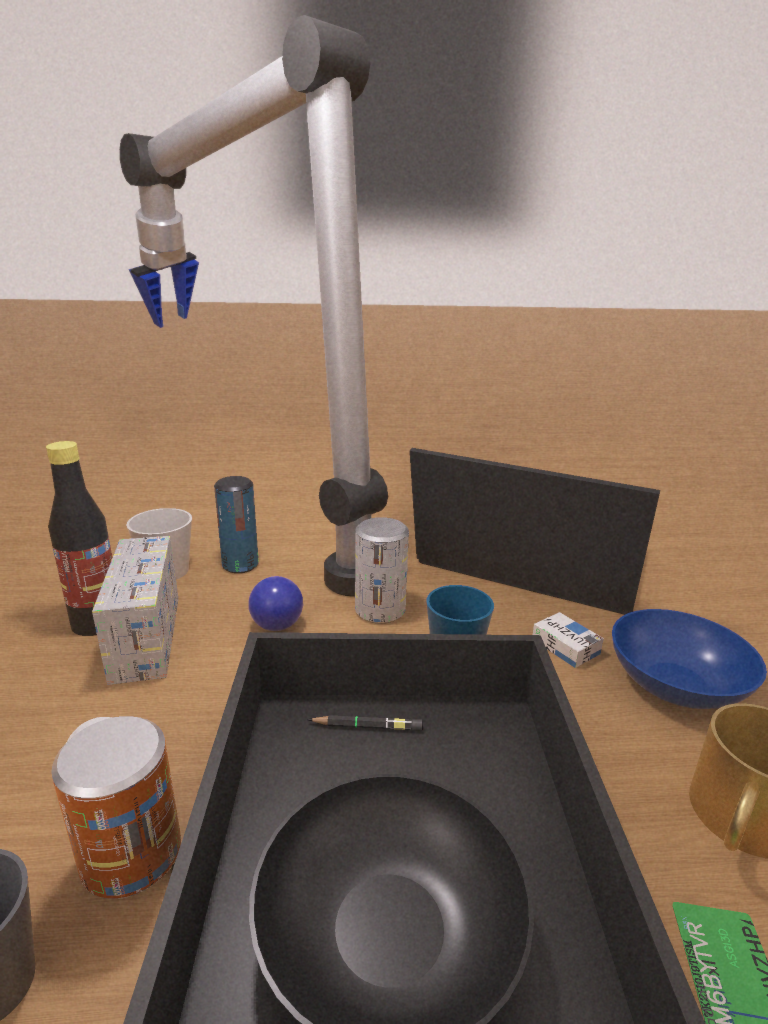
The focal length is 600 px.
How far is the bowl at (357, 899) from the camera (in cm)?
39.5
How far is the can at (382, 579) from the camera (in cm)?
75.3
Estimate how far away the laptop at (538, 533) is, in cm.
78.2
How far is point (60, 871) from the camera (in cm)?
45.7
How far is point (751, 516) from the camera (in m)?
1.103
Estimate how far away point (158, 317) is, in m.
0.989
